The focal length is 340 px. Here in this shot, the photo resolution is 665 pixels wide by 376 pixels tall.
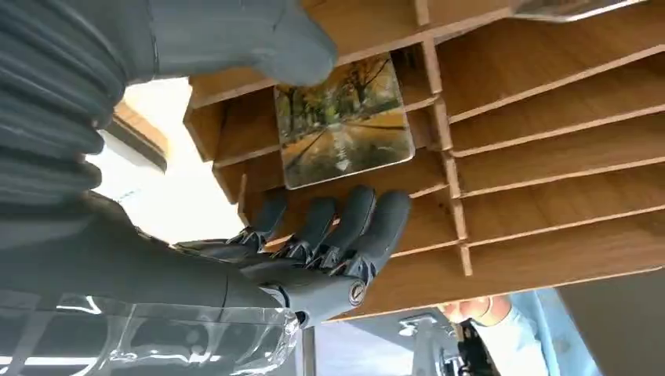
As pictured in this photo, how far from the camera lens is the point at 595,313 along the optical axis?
0.228 metres

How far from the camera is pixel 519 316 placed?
720 millimetres

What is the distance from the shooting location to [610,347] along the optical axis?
0.700 ft

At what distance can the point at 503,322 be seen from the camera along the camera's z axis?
702 mm

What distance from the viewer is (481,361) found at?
1.918 m
